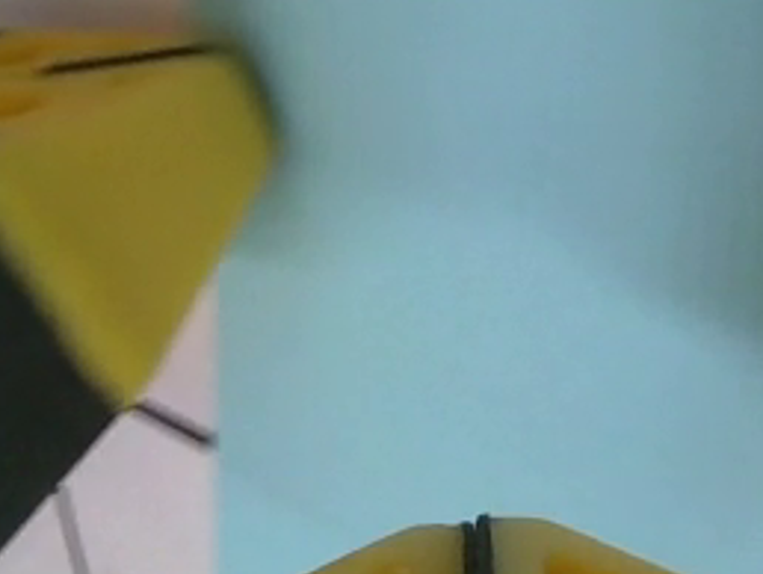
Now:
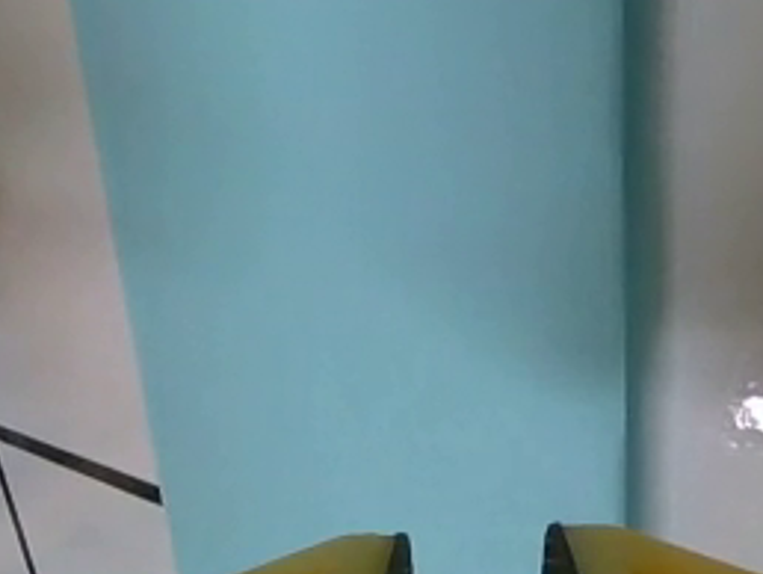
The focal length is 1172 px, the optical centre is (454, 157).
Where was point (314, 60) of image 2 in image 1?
[469, 47]
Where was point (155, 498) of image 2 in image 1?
[217, 438]
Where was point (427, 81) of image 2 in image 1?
[600, 89]
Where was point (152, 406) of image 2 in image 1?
[227, 352]
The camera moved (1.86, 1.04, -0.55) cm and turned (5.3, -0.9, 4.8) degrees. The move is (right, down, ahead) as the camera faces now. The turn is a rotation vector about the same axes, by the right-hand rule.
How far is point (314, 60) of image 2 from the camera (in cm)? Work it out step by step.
In image 1: (469, 47)
Lens distortion: small
Corrected for the turn = (469, 47) rotated by (-5.3, 0.9, -4.8) degrees = (483, 154)
Disparity in x = 483 − 314 = 169 px
Pixels from centre = 483 − 454 = 29 px
Depth = (focal length × move right − pixels from centre × move ahead) ÷ disparity = (1172 × 1.86 − 29 × (-0.55)) ÷ 169 = (2179.92 − (-15.95)) ÷ 169 = 2195.87 ÷ 169 = 13.0 cm
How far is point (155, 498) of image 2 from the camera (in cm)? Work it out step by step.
In image 1: (217, 438)
Lens distortion: small
Corrected for the turn = (217, 438) rotated by (-5.3, 0.9, -4.8) degrees = (259, 573)
Disparity in x = 259 − 155 = 104 px
Pixels from centre = 259 − 454 = -195 px
Depth = (focal length × move right − pixels from centre × move ahead) ÷ disparity = (1172 × 1.86 − (-195) × (-0.55)) ÷ 104 = (2179.92 − 107.25) ÷ 104 = 2072.67 ÷ 104 = 19.9 cm
